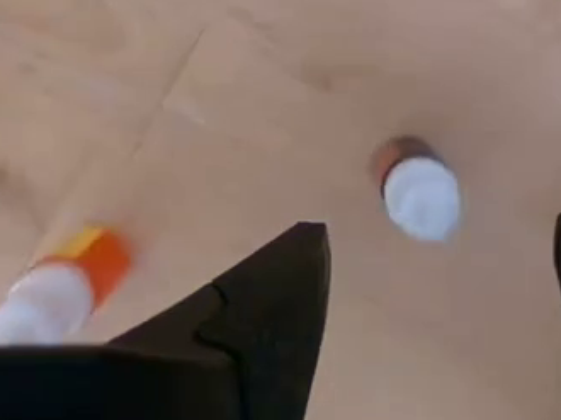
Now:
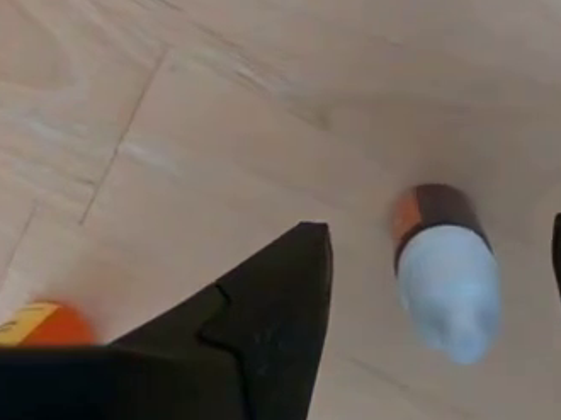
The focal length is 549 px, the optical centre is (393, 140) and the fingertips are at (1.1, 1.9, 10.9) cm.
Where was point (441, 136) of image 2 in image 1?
[413, 98]
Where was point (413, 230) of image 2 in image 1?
[393, 164]
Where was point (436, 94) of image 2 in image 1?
[410, 66]
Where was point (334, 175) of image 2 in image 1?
[332, 128]
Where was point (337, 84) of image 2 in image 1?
[336, 57]
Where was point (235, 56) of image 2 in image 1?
[258, 35]
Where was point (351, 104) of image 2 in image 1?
[346, 73]
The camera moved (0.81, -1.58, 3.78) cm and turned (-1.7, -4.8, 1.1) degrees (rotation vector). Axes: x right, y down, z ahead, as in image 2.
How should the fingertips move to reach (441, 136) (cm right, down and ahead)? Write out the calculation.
Same point in image 1: (413, 98)
Lens distortion: small
Corrected for the turn = (413, 98) rotated by (1.7, 4.8, -1.1) degrees = (458, 80)
Disparity in y = 80 - 136 = -56 px
Pixels from centre = 80 - 140 = -60 px
Depth = (focal length · move down - pixels from centre · move ahead) / disparity = (549 · (-1.58) - (-60) · 3.78) / (-56) = (-867.42 - (-226.8)) / (-56) = -640.62 / (-56) = 11.4 cm
Right of the camera = (x - centre x) · depth / focal length = (441 - 393) · 11.4 / 549 = 1.0 cm
Down from the camera = (y - centre y) · depth / focal length = (136 - 140) · 11.4 / 549 = -0.1 cm
From the fingertips = (right, down, depth) - fingertips = (1.0, -0.1, 11.4) - (1.1, 1.9, 10.9) = (-0.1, -2.0, 0.5) cm
Between the fingers? maybe
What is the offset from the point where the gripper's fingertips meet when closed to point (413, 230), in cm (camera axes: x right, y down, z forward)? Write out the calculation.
Same point in image 1: (393, 164)
Lens distortion: small
Corrected for the turn = (393, 164) rotated by (1.7, 4.8, -1.1) degrees = (439, 147)
Disparity in y = 147 - 230 = -83 px
Pixels from centre = 147 - 140 = 7 px
Depth = (focal length · move down - pixels from centre · move ahead) / disparity = (549 · (-1.58) - 7 · 3.78) / (-83) = (-867.42 - 26.46) / (-83) = -893.88 / (-83) = 10.8 cm
Right of the camera = (x - centre x) · depth / focal length = (413 - 393) · 10.8 / 549 = 0.4 cm
Down from the camera = (y - centre y) · depth / focal length = (230 - 140) · 10.8 / 549 = 1.8 cm
From the fingertips = (right, down, depth) - fingertips = (0.4, 1.8, 10.8) - (1.1, 1.9, 10.9) = (-0.7, -0.1, -0.1) cm
Between the fingers? yes
